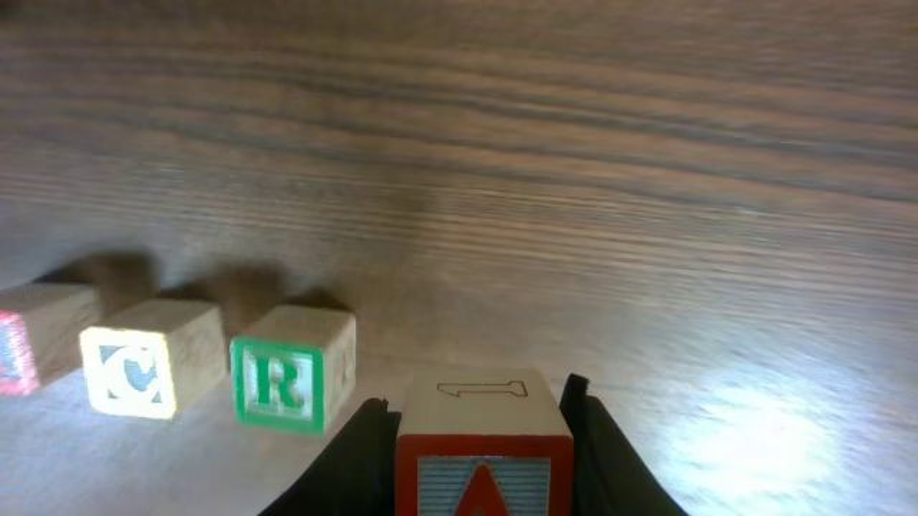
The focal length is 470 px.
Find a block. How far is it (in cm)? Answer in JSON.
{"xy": [154, 350], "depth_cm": 14.8}
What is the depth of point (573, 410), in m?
0.083
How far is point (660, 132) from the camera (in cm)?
14.2
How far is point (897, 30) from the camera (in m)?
0.129
